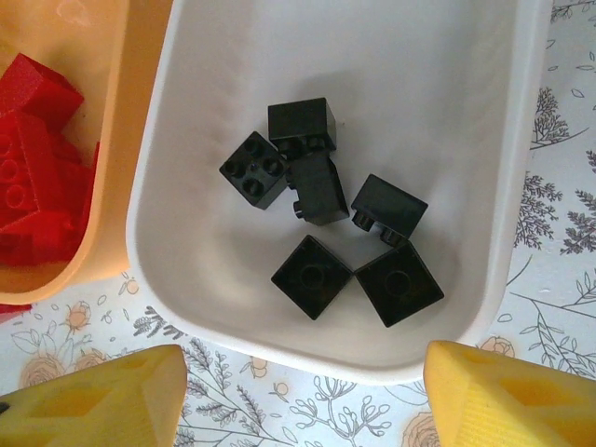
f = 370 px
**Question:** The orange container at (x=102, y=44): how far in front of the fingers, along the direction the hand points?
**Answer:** Along the tool axis, the orange container at (x=102, y=44) sits beyond the tool tip by 22.5cm.

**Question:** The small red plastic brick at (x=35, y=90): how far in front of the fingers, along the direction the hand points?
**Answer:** Along the tool axis, the small red plastic brick at (x=35, y=90) sits beyond the tool tip by 17.9cm.

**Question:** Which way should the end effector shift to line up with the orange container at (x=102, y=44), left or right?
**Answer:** To center on the orange container at (x=102, y=44), the arm must translate left.

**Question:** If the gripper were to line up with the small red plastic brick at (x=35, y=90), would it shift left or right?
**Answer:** The small red plastic brick at (x=35, y=90) lies to the gripper's left.

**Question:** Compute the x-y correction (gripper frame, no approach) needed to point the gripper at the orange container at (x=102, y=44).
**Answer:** The sideways and vertical offset from the gripper's axis to the orange container at (x=102, y=44) is 14.4cm left and 7.9cm up.

